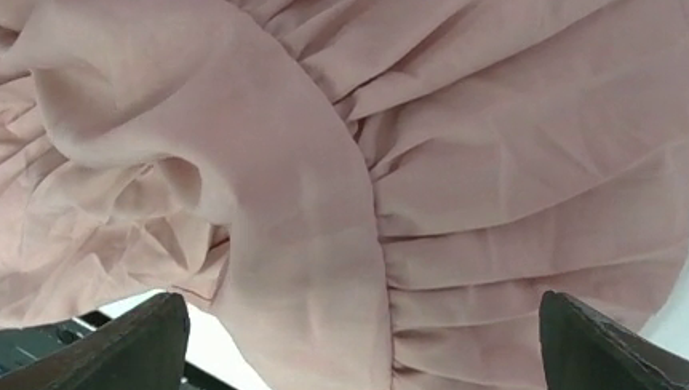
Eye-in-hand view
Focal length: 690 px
1. Can you tell how far the surface at [165, 387] is from the camera in centimetres? Roughly is fine.
13 cm
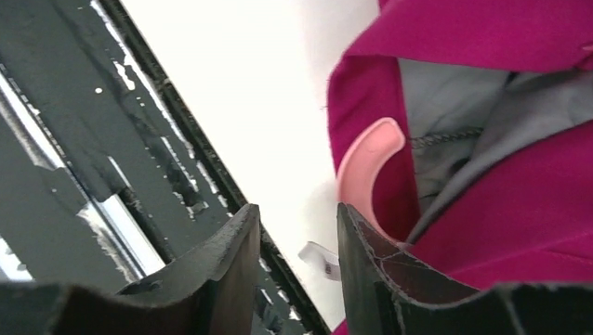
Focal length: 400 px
2. Can you tell how far the surface at [266, 248] is from the camera in centimetres? Roughly is fine.
22 cm
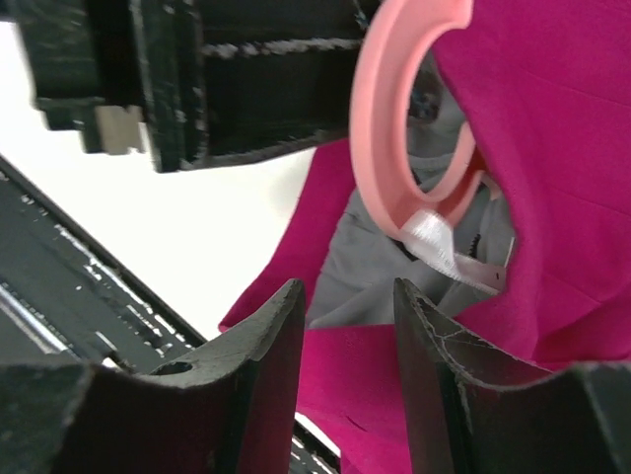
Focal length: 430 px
3. Can you tell how far the surface at [554, 180] is from the camera in centimetres? Roughly is fine.
20 cm
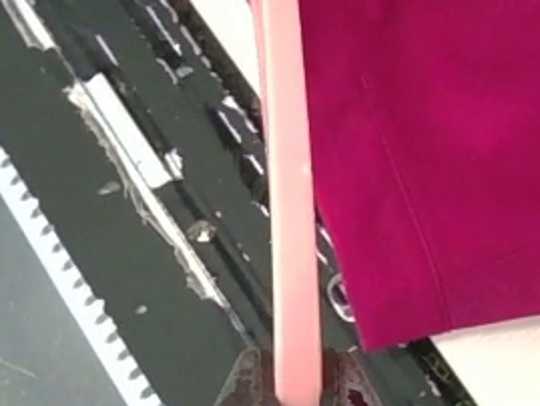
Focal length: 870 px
4. Can you tell how far the surface at [536, 362] is from the camera in centimetres? Roughly is fine.
37 cm
